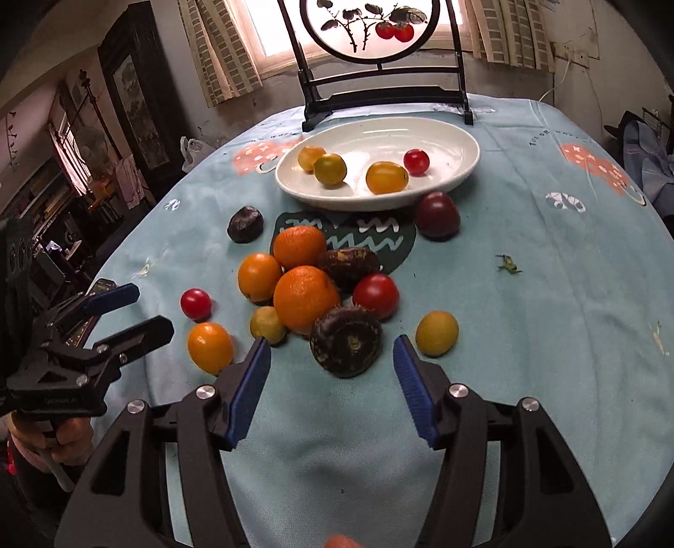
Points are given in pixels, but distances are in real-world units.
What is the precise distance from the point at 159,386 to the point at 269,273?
0.14 m

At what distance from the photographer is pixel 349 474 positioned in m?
0.11

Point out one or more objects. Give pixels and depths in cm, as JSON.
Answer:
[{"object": "small red tomato", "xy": [416, 161], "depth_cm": 25.6}]

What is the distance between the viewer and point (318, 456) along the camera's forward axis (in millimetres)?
121

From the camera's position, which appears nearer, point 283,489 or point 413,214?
point 283,489

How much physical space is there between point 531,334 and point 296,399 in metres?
0.16

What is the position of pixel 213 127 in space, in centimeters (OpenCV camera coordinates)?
(-76.0, -92.8, 131.5)

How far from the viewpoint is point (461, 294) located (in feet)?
0.55

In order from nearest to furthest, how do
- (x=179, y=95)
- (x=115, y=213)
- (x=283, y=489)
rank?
(x=283, y=489) → (x=179, y=95) → (x=115, y=213)

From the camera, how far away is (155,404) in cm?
16.0

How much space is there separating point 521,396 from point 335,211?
0.24 meters

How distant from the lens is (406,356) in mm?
99

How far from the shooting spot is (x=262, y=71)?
97.9 centimetres

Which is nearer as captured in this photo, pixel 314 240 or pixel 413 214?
pixel 314 240

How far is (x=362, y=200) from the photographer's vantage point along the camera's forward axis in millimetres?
212

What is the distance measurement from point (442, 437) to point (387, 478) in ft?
0.24

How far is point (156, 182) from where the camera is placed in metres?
1.51

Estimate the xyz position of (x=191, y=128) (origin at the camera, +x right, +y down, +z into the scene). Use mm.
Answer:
(-954, -983, 1340)
